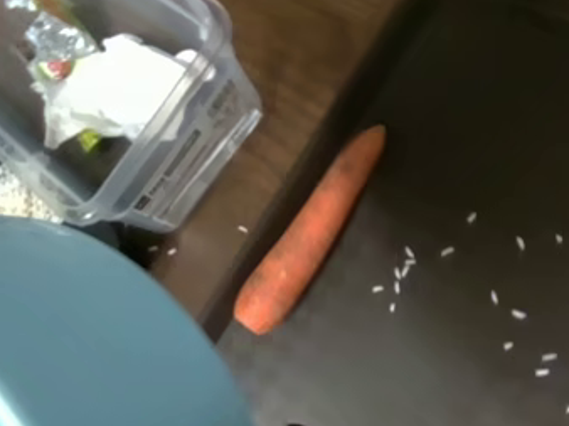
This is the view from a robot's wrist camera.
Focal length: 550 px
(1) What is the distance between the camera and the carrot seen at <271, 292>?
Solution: 30.3 cm
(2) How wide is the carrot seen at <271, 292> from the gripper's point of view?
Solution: 2.3 cm
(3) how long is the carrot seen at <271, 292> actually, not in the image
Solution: 13.6 cm
